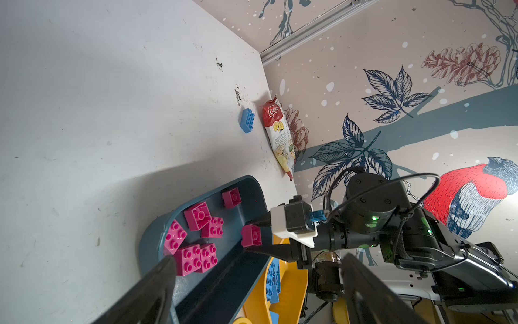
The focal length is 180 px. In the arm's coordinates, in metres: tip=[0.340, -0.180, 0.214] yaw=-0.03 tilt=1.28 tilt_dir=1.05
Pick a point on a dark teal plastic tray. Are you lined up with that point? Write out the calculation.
Dark teal plastic tray: at (211, 295)
Going straight down, the gripper lands at: (89, 270)
Offset right in the image ≈ 0.171 m
Offset up in the image ≈ -0.030 m
Image right, in the arm's axes = (cos(yaw), sin(yaw)) = (cos(-0.03), sin(-0.03)) = (1.000, -0.030)
Image up, in the arm's axes = (-sin(yaw), cos(yaw)) = (0.030, 1.000)
Move = offset right × image right + offset up × image up = 0.171 × (1.000, -0.030) + (-0.030) × (0.030, 1.000) = (0.170, -0.035) m
Target = tip + move = (0.340, -0.180) + (0.170, -0.035) = (0.510, -0.215) m
Distance to move = √(0.170² + (-0.035)²) = 0.174 m
Lined up (within 0.02 m)? 0.174 ≥ 0.02, so no
